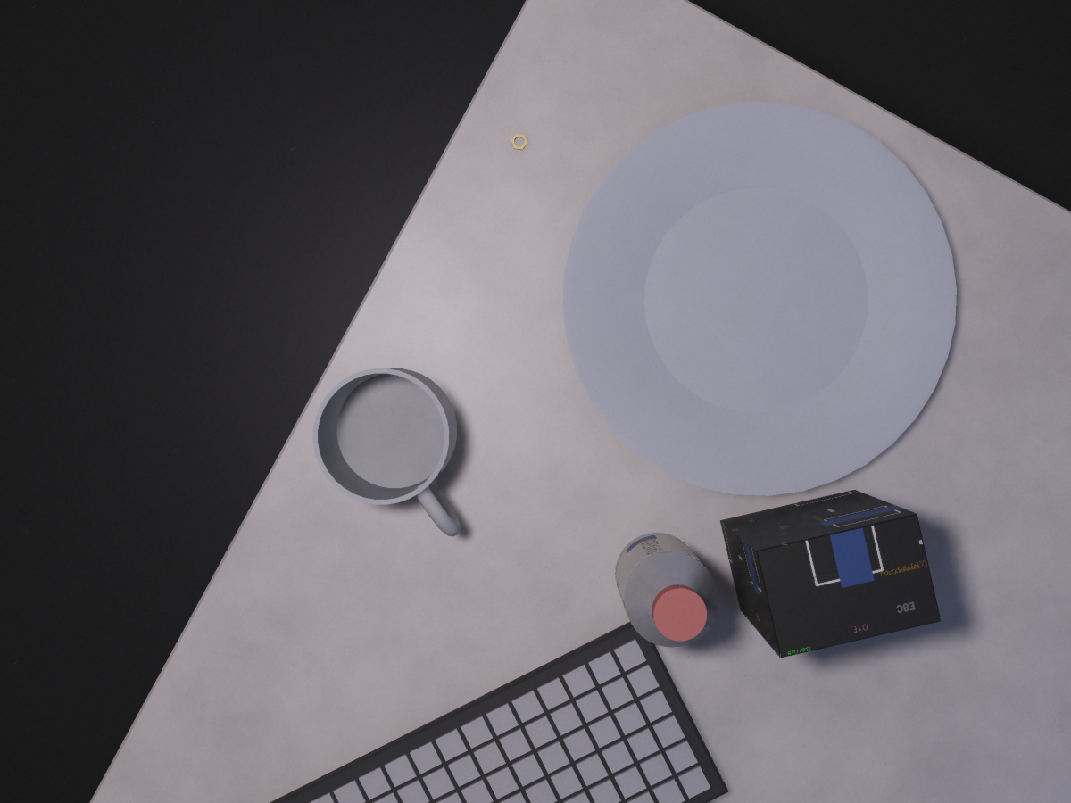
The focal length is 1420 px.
### Please report the distance between the lens and the bottle at (666,590).
(A) 546 mm
(B) 1183 mm
(C) 804 mm
C

### please estimate depth for the mug at (388,440)
(A) 232 mm
(B) 470 mm
(C) 951 mm
(D) 1924 mm
C

### Looking at this photo, is the point at (298,125) or the plate at (759,298) farther from where the picture was taken?
(A) the point at (298,125)
(B) the plate at (759,298)
A

### Is it the case that the box at (830,571) lies farther from the camera than the point at (788,764)?
(A) Yes
(B) No
B

### Would the point at (715,626) be more than 600 mm from the camera in this shot?
(A) Yes
(B) No
A

### The point at (87,459) closer than 650 mm to the lens?
(A) No
(B) Yes
A

### the depth at the point at (885,643)?
(A) 1906 mm
(B) 481 mm
(C) 958 mm
(D) 242 mm
C

### Of the point at (426,741) and the point at (803,58), which is a longer way from the camera?
(A) the point at (803,58)
(B) the point at (426,741)
A

